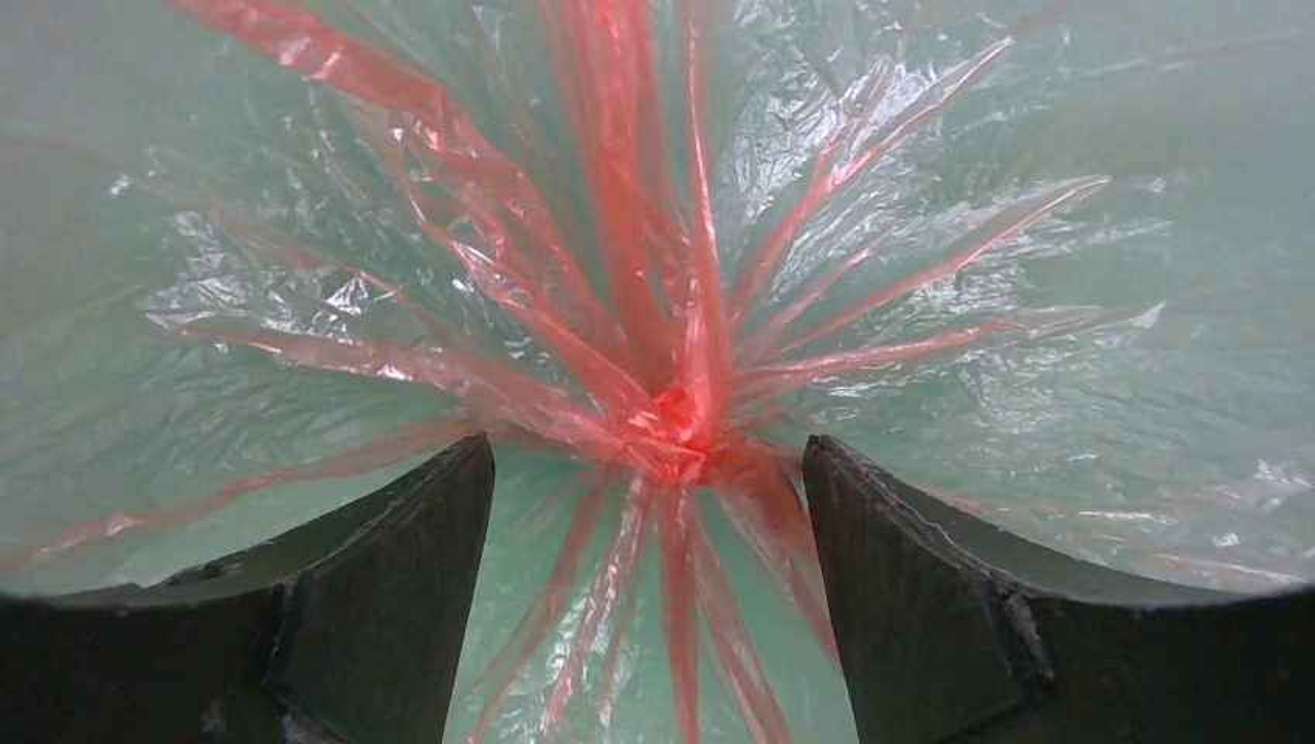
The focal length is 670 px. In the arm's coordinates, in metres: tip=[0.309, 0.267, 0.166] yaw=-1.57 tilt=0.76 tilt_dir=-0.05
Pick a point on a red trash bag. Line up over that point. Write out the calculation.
Red trash bag: at (683, 409)
Going straight down, the gripper lands at: (646, 446)
Error right in the picture ≈ 0.009 m
Error up in the picture ≈ 0.009 m
Picture right, in the arm's axes = (cos(yaw), sin(yaw)) = (cos(-1.57), sin(-1.57)) = (0.001, -1.000)
Picture up, in the arm's axes = (-sin(yaw), cos(yaw)) = (1.000, 0.001)
Move = error right × picture right + error up × picture up = 0.009 × (0.001, -1.000) + 0.009 × (1.000, 0.001) = (0.009, -0.009) m
Target = tip + move = (0.309, 0.267) + (0.009, -0.009) = (0.318, 0.258) m
Length of the move = √(0.009² + (-0.009)²) = 0.013 m
Lined up before moving (within 0.02 m)? 0.013 < 0.02, so yes
